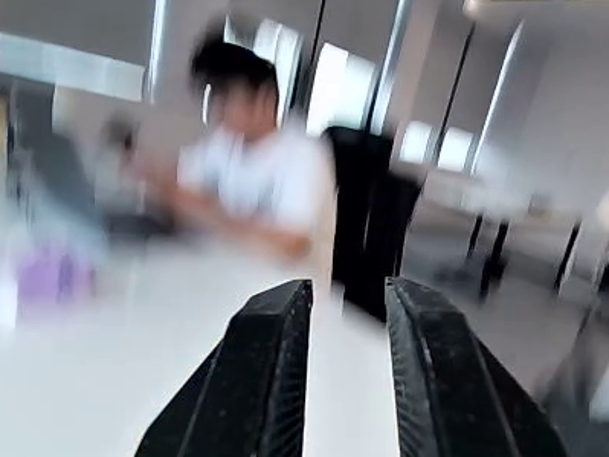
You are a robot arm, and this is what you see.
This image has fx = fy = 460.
(1) Depth of pixel (458, 384) from the viewer? Reply in plain English.
Solution: Depth: 59 mm.
(2) In this picture, how far from the camera is pixel (475, 395)? Reply in plain English.
Solution: Looks like 58 mm.
(3) which is deeper pixel (258, 392) or pixel (34, 332)
Reply in plain English.
Solution: I think pixel (34, 332).
(4) I want to know how far pixel (435, 366) is from the camera. Reply in plain English.
Solution: 62 mm or so.
